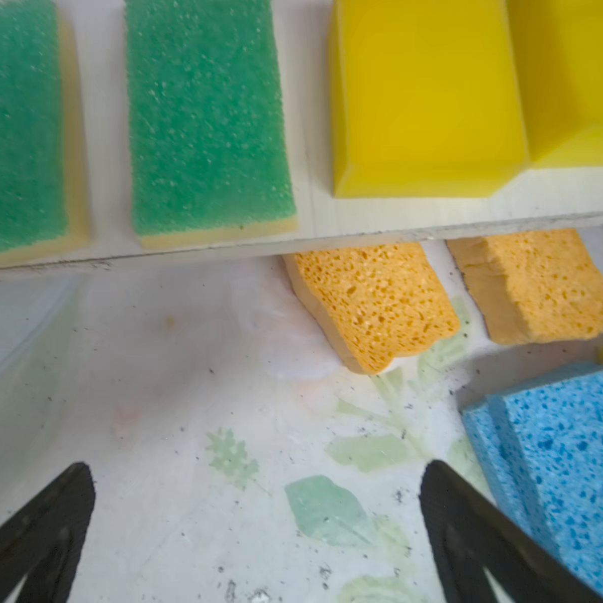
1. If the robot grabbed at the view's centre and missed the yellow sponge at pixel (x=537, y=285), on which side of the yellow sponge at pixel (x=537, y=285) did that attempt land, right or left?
Left.
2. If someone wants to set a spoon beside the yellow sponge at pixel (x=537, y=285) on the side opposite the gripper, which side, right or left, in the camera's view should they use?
Right.
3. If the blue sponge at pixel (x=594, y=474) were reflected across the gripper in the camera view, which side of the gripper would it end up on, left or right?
Left.
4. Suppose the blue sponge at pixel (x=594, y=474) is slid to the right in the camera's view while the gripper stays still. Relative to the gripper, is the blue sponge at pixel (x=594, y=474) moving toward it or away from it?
Away from it.
